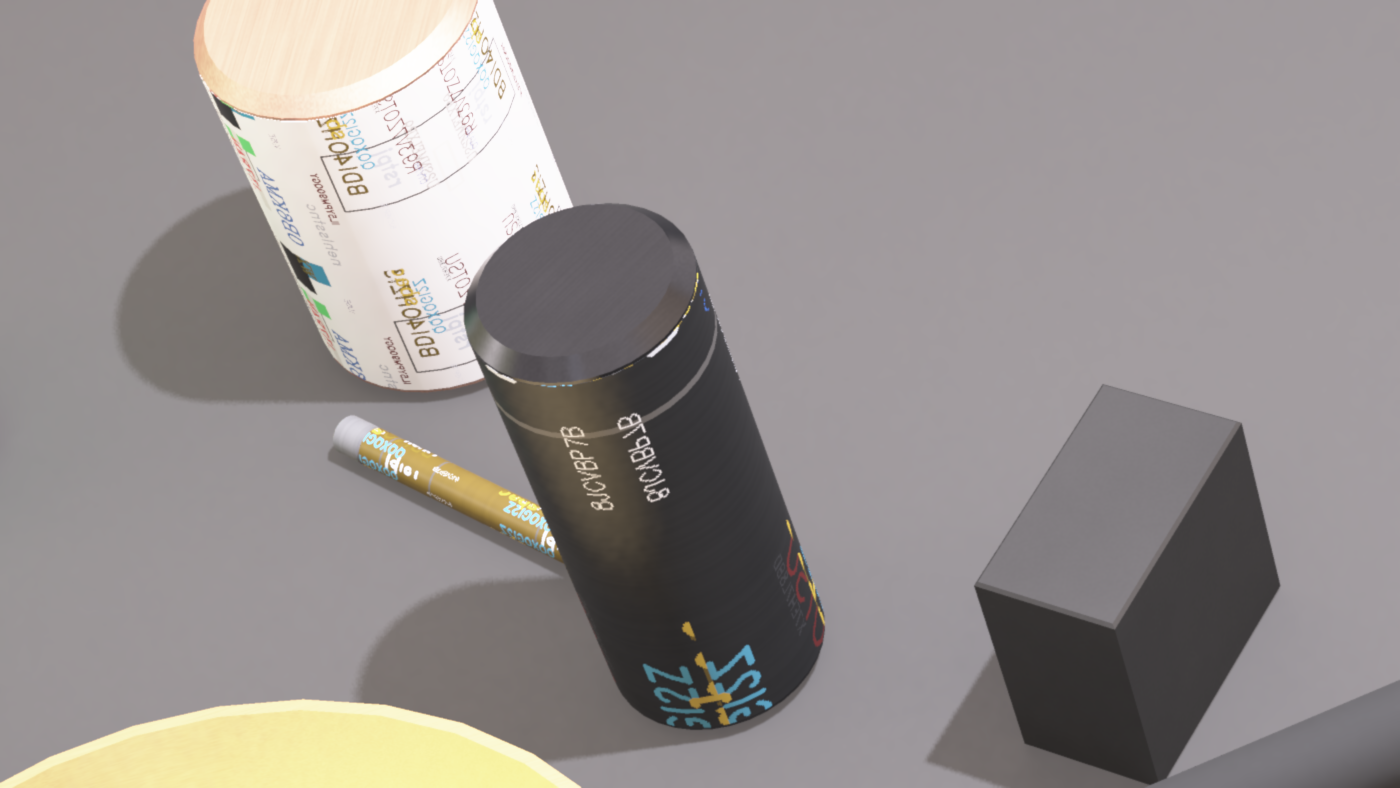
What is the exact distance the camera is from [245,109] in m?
1.051

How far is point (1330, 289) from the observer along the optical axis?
3.506ft

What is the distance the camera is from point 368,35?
1.052 meters

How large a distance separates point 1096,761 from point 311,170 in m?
0.243

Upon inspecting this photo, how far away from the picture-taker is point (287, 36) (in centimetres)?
105.9

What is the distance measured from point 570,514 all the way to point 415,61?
0.137 m

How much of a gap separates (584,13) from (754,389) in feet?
0.523

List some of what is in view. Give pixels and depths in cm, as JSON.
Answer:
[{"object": "box", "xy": [1130, 584], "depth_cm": 94.4}, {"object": "can", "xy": [382, 164], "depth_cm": 105.6}]

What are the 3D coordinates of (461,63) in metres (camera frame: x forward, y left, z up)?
(1.053, 0.058, 0.081)

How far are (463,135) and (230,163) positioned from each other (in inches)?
6.11

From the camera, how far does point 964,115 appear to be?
1141 millimetres

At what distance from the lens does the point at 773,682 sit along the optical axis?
1015mm

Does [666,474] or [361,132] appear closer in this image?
[666,474]

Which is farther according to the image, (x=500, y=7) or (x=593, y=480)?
(x=500, y=7)

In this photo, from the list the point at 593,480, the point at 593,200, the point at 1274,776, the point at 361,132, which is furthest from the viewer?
the point at 593,200

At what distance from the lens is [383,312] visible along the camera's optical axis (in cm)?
109.5

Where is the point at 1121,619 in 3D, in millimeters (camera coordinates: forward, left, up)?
(940, -92, -49)

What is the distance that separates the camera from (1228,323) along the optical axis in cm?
107.0
